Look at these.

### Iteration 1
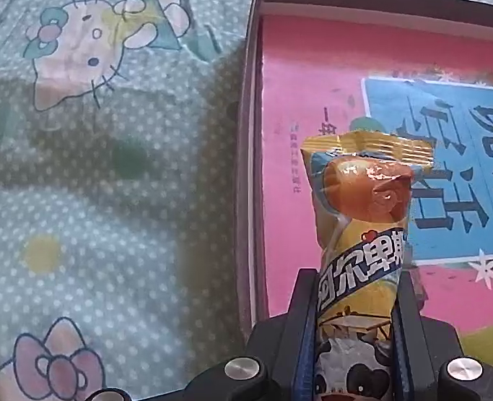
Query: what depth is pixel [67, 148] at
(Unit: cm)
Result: Approx. 21.4 cm.
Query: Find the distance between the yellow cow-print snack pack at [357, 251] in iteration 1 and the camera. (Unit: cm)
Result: Approx. 10.3 cm.

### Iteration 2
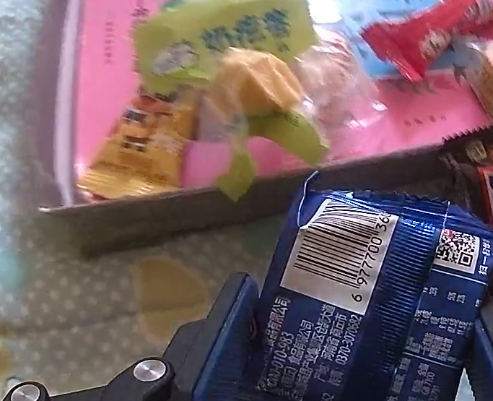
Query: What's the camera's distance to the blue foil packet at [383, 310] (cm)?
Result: Approx. 9.8 cm.
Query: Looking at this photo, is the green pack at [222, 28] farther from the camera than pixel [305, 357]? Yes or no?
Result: Yes.
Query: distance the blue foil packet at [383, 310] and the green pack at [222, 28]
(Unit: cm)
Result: Approx. 12.6 cm.
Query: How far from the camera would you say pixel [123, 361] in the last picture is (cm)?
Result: Approx. 15.2 cm.
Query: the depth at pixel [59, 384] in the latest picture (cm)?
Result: Approx. 14.6 cm.
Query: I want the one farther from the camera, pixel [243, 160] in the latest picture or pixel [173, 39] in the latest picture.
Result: Pixel [173, 39] in the latest picture.
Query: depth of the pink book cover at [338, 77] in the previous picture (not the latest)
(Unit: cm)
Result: Approx. 23.8 cm.
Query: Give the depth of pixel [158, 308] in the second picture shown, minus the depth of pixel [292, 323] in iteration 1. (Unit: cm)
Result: 7.1 cm.
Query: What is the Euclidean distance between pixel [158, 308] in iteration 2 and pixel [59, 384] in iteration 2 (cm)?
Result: Approx. 5.0 cm.
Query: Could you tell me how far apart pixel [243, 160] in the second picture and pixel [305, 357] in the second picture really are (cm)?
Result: Approx. 6.8 cm.
